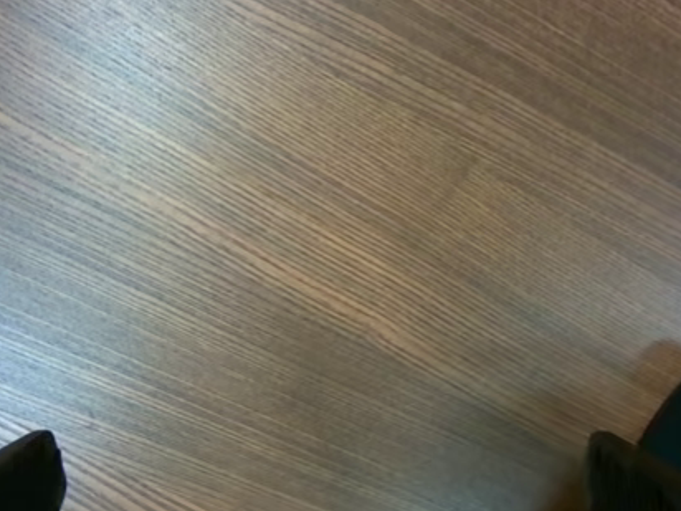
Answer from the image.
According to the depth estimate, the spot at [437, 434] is 27.5 cm from the camera.
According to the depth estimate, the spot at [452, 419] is 27.4 cm from the camera.
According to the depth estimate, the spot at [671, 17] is 24.9 cm from the camera.
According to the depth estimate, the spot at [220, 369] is 25.8 cm from the camera.
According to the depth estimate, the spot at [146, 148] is 23.7 cm from the camera.
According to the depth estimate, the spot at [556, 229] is 26.2 cm from the camera.
